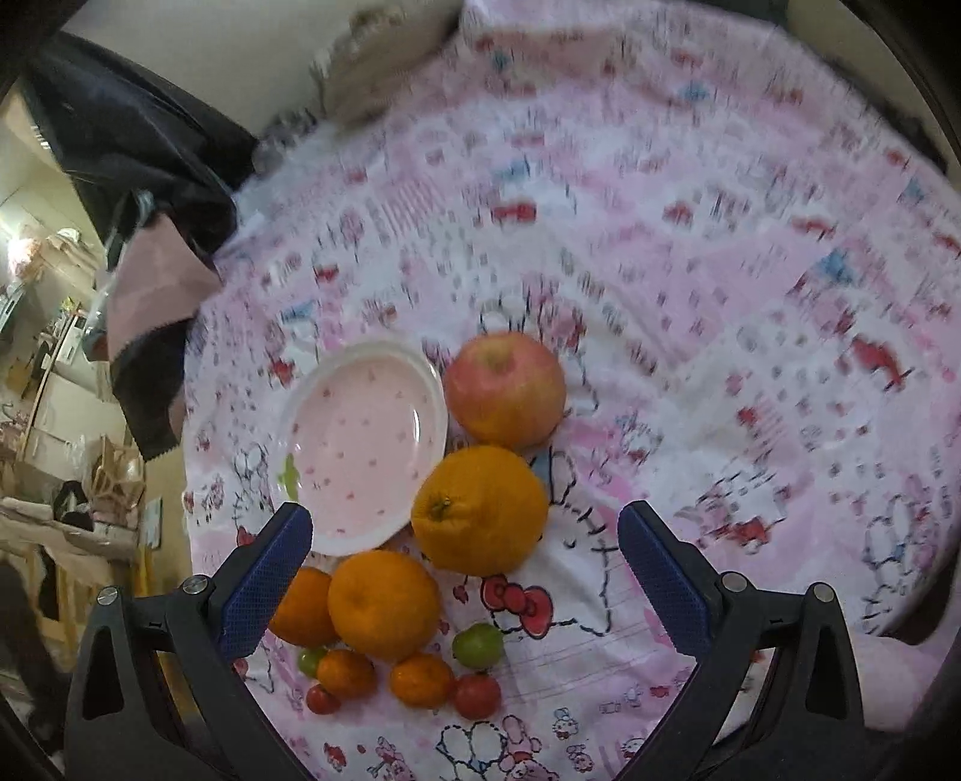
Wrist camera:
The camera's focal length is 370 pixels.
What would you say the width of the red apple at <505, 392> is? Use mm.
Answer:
I'd put it at 82 millimetres.
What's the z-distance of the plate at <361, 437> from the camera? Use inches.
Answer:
The camera is 13.1 inches from the plate at <361, 437>.
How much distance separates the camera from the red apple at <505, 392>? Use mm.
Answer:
Its depth is about 224 millimetres.
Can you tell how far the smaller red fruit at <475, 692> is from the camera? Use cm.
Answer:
Roughly 18.3 centimetres.
